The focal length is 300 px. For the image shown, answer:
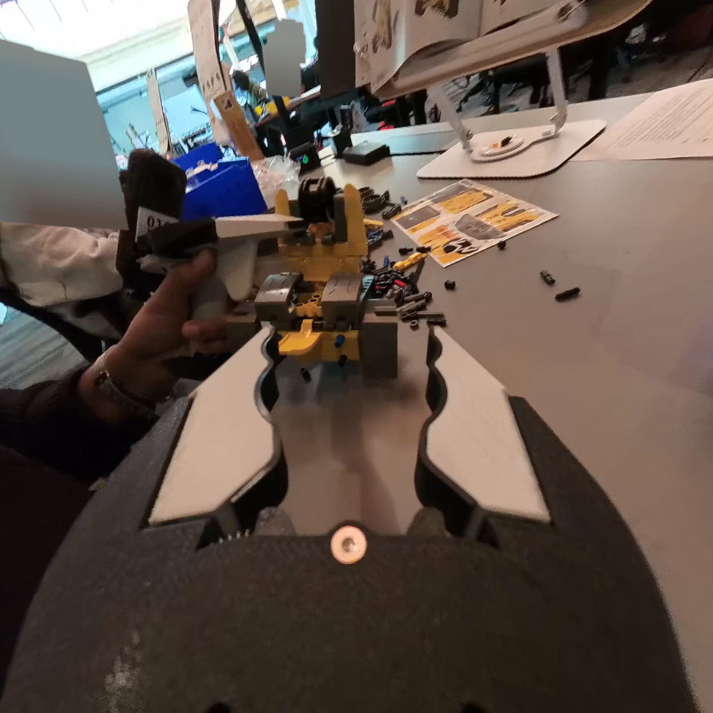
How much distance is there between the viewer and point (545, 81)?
1.810 meters

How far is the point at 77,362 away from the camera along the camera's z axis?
91.51 inches

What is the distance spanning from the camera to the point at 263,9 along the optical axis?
4574mm

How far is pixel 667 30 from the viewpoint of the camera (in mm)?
2420

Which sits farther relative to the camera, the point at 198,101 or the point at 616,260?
the point at 198,101

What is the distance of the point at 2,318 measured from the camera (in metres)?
3.964

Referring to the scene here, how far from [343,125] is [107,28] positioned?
610.6cm

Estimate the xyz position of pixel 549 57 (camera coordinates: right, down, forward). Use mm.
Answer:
(212, -329, 329)

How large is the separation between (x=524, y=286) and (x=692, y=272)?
10.3cm

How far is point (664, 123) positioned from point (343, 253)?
45.2cm

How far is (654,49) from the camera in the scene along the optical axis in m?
2.537

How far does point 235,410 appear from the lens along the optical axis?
8.5cm

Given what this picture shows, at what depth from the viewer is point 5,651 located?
16.1 centimetres

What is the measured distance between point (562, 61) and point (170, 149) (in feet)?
7.726

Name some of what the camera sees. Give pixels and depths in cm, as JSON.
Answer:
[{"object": "grey table", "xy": [540, 386], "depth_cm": 19.1}, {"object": "model", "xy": [320, 254], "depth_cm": 22.5}, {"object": "sticker sheet", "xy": [471, 220], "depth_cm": 36.0}, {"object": "blue bin", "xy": [220, 189], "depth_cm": 60.1}]

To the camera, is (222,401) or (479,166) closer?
(222,401)

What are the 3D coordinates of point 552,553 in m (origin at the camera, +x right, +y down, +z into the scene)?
(0.036, 0.036, 0.055)

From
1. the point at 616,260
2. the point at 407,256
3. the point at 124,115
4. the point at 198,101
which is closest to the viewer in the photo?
the point at 616,260
